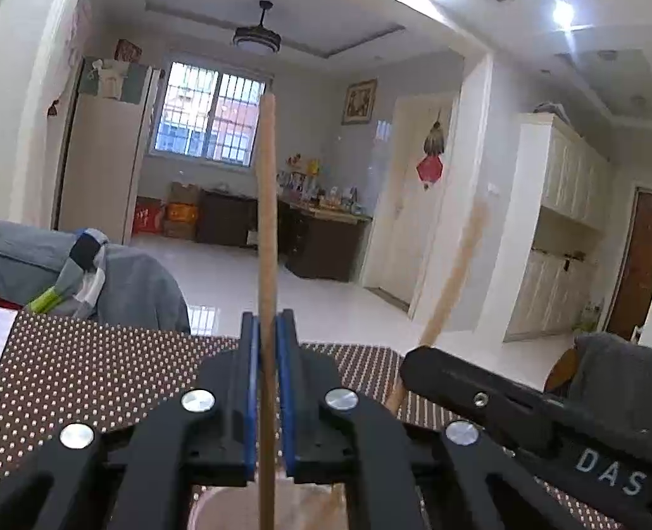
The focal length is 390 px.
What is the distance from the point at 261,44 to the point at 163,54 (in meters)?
1.566

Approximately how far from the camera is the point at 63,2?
1314mm

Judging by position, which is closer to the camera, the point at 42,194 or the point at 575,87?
the point at 42,194

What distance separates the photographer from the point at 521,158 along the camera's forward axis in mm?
3014

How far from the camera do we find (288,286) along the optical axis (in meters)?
3.415

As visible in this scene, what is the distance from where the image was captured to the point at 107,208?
3026 mm

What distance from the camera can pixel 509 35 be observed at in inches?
97.50

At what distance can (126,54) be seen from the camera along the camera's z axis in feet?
9.546

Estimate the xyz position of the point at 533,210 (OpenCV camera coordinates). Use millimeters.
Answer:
(1757, -403, 2923)

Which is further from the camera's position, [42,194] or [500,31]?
[500,31]

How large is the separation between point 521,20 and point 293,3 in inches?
81.17

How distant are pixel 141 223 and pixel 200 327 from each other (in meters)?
2.356

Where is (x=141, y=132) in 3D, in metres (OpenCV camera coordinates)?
(-1.594, -1.154, 2.985)

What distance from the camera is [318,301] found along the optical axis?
3226 millimetres

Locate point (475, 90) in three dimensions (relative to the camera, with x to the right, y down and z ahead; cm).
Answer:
(126.9, -136.4, 279.8)

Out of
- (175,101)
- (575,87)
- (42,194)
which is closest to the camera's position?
(42,194)

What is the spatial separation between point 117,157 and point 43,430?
3.309 meters

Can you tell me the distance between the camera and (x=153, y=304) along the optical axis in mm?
565

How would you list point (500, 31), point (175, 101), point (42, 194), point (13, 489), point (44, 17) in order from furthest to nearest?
1. point (175, 101)
2. point (500, 31)
3. point (42, 194)
4. point (44, 17)
5. point (13, 489)

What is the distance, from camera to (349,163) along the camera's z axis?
4.418 m

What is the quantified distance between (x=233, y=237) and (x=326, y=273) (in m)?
1.255

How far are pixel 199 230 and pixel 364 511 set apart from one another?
4.437 m

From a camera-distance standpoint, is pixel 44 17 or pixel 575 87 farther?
pixel 575 87
